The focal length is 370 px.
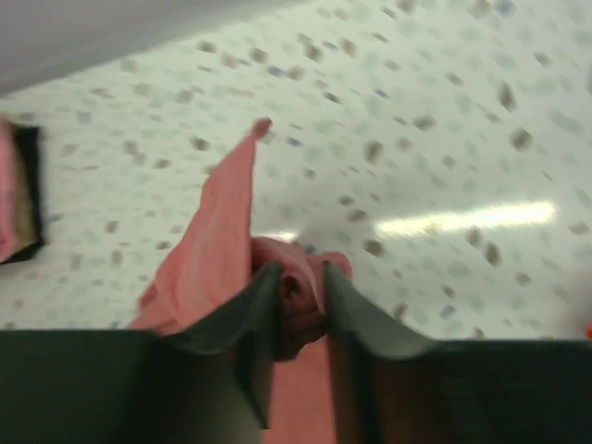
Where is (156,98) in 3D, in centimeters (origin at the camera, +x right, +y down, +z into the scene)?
(-19.7, -17.3, 48.5)

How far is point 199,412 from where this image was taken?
5.3 cm

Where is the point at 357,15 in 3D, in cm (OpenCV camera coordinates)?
(6.0, -23.8, 40.4)

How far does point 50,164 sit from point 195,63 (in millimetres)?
278

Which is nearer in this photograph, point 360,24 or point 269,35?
point 360,24

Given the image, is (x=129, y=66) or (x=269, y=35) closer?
(x=269, y=35)

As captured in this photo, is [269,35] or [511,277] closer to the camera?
[511,277]

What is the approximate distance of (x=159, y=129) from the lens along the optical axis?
48.0cm

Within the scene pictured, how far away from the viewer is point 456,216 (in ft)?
1.177

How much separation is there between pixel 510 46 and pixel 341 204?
0.227 metres

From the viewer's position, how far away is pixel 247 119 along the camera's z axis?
0.440 meters

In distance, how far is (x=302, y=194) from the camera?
412 millimetres

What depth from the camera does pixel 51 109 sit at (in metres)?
0.548

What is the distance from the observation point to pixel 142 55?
0.498 m

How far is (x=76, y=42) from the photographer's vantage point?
0.521 m

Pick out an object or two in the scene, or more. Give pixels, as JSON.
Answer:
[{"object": "dusty rose-red cloth t-shirt", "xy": [218, 232]}]

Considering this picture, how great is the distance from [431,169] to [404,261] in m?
0.097

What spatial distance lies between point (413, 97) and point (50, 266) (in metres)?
0.544
